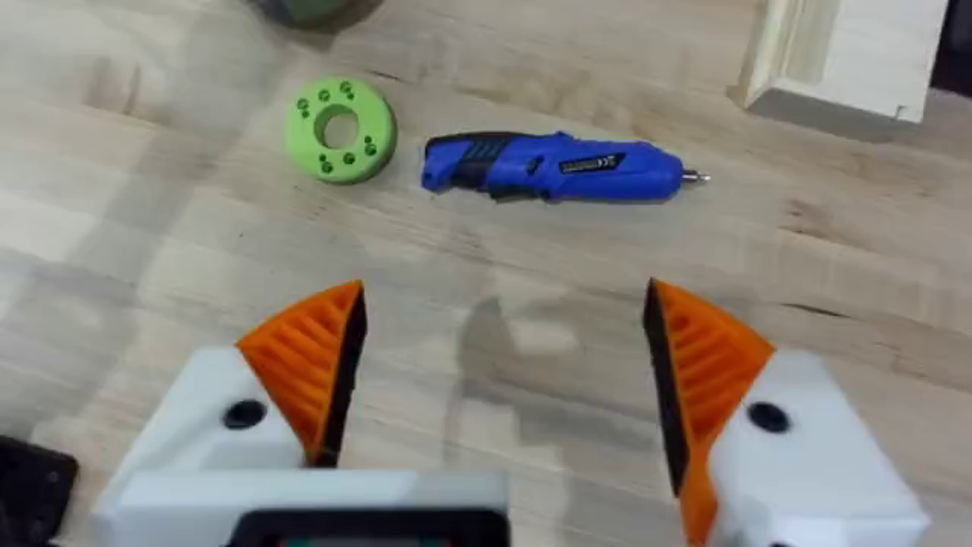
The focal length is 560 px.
The span of the green disc from edge to edge is 9.0 cm.
The green disc lies at roughly 45.7 cm from the camera.
